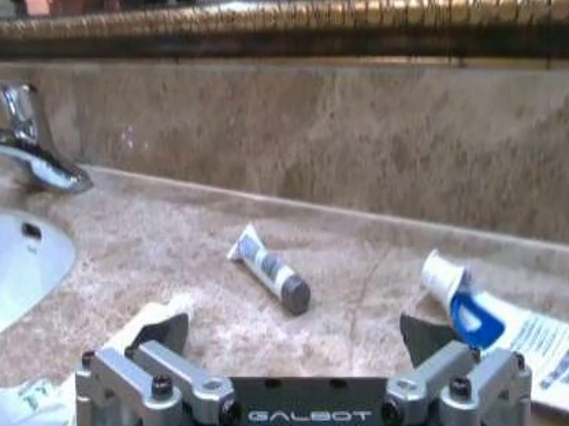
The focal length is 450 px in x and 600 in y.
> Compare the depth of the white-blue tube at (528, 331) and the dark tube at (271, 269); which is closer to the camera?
In this photo, of the white-blue tube at (528, 331) and the dark tube at (271, 269), the one closer to the camera is the white-blue tube.
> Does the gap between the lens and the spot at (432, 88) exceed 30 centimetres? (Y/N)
Y
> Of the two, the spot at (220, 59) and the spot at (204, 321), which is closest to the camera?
Of the two, the spot at (220, 59) and the spot at (204, 321), the one nearest the camera is the spot at (204, 321).
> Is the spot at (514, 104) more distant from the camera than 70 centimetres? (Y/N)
N
